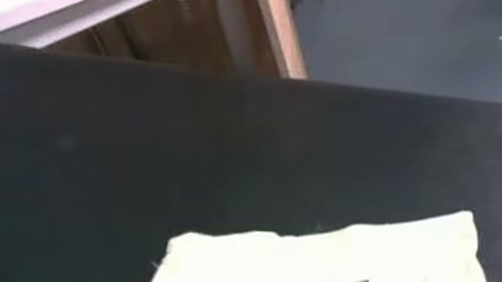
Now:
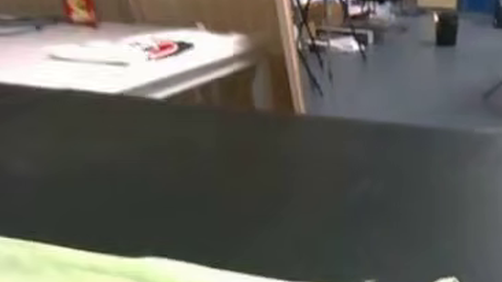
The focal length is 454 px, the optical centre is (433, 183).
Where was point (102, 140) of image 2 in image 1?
out of view
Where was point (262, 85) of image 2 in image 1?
[230, 0]
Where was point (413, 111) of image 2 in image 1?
[426, 14]
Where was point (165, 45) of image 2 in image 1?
out of view
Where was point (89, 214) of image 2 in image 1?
out of view
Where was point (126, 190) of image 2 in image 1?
out of view
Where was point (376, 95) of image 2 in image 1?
out of view
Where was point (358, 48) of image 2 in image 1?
out of view
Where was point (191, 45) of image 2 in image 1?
out of view
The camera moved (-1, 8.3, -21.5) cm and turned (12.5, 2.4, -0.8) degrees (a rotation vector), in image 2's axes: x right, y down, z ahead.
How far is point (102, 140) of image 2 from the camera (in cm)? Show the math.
Same point in image 1: out of view, so can't triangulate
Depth by eye: about 53.4 cm
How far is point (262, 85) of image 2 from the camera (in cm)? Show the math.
Same point in image 1: (230, 0)
Lens distortion: small
With the camera's turn undone = (230, 0) rotated by (-12.5, -2.4, 0.8) degrees = (222, 102)
Parallax in x = 222 - 262 = -40 px
Pixels from centre = 222 - 433 = -211 px
Depth = (focal length * move right - pixels from centre * move ahead) / parallax = (454 * (-1) - (-211) * (-21.5)) / (-40) = (-454 - 4536.5) / (-40) = -4990.5 / (-40) = 124.8 cm
